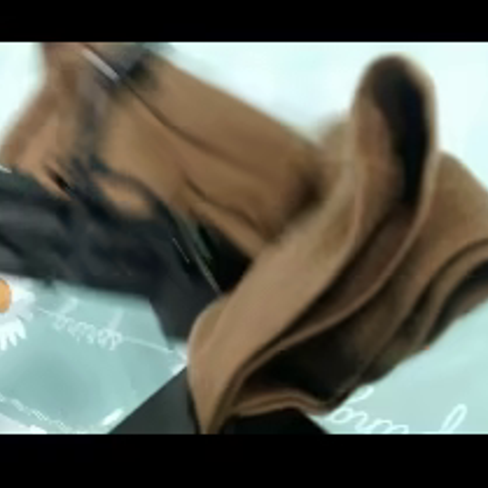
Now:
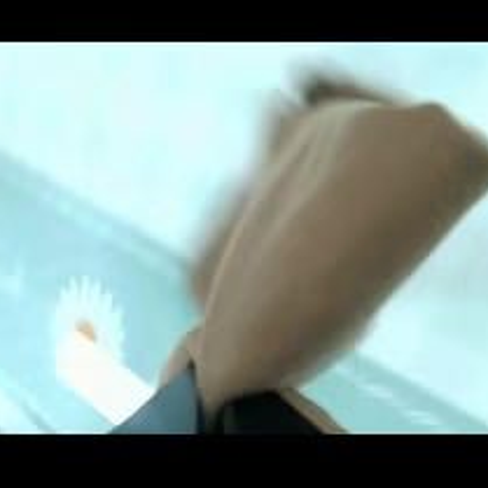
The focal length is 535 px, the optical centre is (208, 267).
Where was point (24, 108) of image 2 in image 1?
out of view
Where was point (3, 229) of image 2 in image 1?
out of view
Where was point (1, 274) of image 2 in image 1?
out of view
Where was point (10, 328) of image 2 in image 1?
out of view
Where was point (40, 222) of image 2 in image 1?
out of view
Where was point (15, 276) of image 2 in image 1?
out of view
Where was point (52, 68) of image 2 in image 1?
out of view
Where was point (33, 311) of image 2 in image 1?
out of view
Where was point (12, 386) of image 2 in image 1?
out of view
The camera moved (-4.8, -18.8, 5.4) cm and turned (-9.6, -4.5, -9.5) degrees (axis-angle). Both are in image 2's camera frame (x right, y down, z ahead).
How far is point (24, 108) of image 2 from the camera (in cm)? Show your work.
Match in image 1: out of view, so can't triangulate
Estimated depth ≈ 64.2 cm
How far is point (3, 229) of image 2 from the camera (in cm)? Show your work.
Match in image 1: out of view, so can't triangulate
Estimated depth ≈ 68.2 cm
